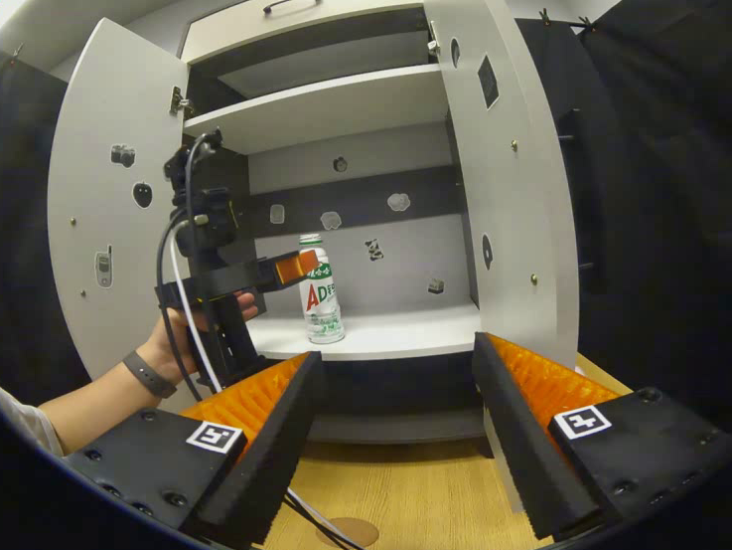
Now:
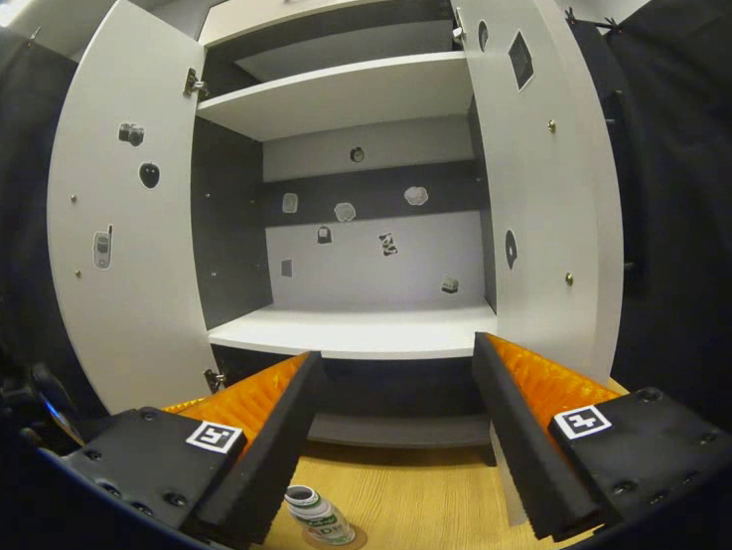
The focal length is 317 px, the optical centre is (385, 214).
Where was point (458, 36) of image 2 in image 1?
[433, 49]
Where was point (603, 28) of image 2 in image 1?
[577, 27]
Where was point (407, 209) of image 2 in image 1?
[391, 215]
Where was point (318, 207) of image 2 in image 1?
[304, 217]
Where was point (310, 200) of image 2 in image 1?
[296, 210]
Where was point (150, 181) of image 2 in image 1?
[144, 200]
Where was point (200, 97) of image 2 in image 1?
[185, 115]
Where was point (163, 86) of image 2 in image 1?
[149, 106]
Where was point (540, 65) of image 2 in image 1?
[504, 88]
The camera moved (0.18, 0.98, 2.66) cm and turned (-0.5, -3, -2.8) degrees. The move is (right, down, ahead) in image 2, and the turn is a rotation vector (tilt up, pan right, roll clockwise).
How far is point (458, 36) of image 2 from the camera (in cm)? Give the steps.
Same point in image 1: (433, 49)
Lens distortion: too large to triangulate
Depth by eye ≈ 39.5 cm
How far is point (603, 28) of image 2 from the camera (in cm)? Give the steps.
Same point in image 1: (577, 27)
Lens distortion: too large to triangulate
Depth by eye ≈ 78.6 cm
